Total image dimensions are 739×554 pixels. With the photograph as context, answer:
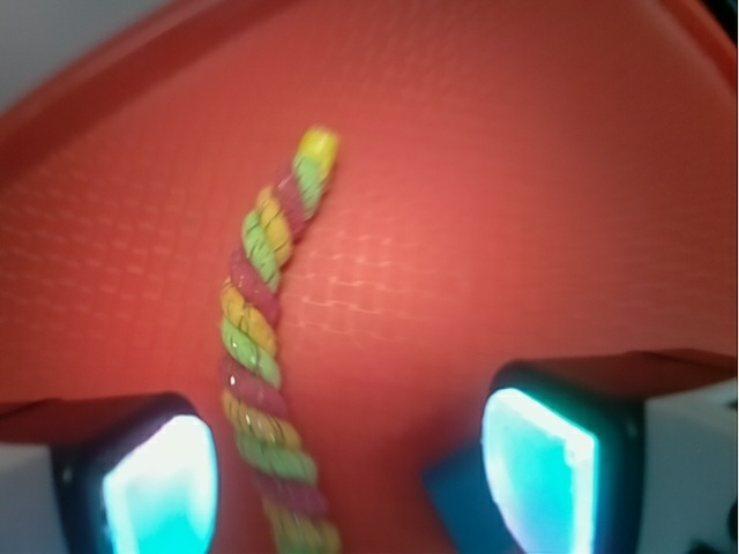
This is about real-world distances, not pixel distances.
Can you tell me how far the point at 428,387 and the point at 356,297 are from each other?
0.038 m

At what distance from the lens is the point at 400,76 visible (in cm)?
14.5

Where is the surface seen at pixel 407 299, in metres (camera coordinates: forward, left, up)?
(0.130, -0.019, -0.006)

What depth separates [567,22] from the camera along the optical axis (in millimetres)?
153

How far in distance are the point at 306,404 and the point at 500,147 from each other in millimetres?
116

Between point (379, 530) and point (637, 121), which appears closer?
point (379, 530)

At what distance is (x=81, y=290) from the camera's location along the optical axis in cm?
12.8

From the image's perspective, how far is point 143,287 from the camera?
5.05 inches

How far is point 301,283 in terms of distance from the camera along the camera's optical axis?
129mm

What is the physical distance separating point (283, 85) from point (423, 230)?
77 mm

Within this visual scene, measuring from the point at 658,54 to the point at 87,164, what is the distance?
244 mm

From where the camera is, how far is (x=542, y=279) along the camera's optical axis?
132mm

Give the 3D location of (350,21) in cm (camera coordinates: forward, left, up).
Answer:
(14.9, 0.0, 10.6)

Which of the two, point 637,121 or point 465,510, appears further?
point 637,121

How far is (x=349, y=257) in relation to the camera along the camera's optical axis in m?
0.132

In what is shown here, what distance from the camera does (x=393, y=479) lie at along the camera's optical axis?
0.391 feet
